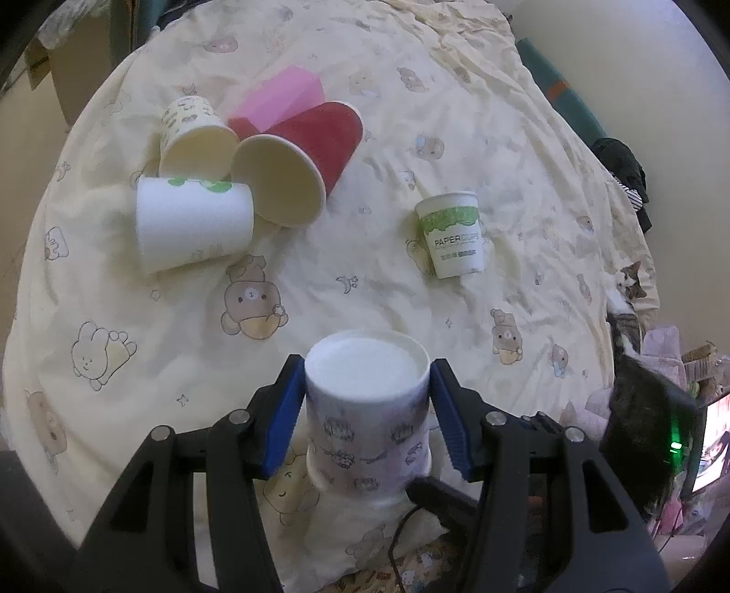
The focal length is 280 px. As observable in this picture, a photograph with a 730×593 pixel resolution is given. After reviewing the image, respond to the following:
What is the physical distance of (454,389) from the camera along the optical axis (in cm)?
9.6

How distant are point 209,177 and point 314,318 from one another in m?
0.14

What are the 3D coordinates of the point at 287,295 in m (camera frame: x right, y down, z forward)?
(-0.064, 0.002, 0.222)

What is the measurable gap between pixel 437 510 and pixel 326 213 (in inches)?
9.83

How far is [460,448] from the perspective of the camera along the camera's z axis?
70mm

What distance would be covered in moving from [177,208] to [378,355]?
0.473ft

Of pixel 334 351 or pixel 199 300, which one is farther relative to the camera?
pixel 199 300

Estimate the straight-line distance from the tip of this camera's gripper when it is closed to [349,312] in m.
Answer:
0.11

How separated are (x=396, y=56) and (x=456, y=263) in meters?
0.45

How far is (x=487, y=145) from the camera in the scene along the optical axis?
1.332 feet

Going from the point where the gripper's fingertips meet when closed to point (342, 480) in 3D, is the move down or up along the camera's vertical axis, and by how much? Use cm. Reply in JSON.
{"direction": "down", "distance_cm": 4.5}

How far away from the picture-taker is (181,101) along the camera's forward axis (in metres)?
0.16

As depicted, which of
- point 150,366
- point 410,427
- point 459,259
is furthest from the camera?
point 459,259

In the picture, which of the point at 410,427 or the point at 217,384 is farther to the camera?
the point at 217,384

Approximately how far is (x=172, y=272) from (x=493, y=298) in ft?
1.14

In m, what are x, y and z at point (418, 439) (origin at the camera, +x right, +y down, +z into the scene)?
(0.022, 0.061, 0.105)

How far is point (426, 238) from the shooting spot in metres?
0.29

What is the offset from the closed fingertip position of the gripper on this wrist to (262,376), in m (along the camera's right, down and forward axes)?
(-0.075, 0.025, 0.057)

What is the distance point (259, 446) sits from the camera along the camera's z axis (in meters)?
0.07

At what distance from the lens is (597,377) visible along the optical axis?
0.39m

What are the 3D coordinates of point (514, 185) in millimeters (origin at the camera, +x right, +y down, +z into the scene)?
(262, -190, 421)

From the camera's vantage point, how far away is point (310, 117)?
19.8cm

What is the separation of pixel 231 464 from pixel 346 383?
52 millimetres

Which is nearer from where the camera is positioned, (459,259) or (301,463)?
(301,463)

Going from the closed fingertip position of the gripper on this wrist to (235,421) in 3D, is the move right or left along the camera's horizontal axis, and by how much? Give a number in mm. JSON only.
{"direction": "left", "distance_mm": 39}

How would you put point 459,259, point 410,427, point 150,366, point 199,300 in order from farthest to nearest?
point 459,259, point 199,300, point 150,366, point 410,427

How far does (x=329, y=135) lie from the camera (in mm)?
202
